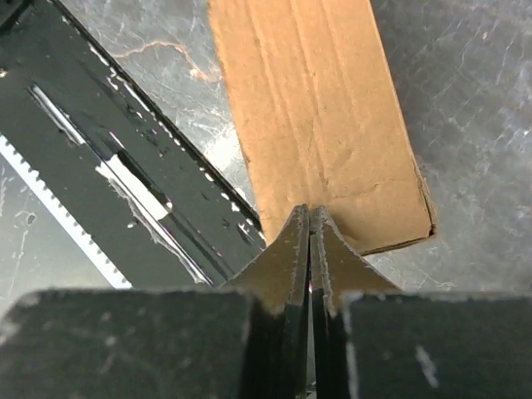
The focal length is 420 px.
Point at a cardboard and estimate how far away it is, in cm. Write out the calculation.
Pixel: (312, 97)
Opposite edges: (231, 106), (386, 65)
Size in pixels = √((386 − 231)² + (106 − 65)²) = 160 px
True size ≈ 5.8 cm
Depth = focal length × true size / size in pixels = 420 × 5.8 / 160 = 15.2 cm
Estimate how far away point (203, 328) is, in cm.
3.2
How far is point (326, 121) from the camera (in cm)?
15.2
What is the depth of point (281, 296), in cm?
7.4
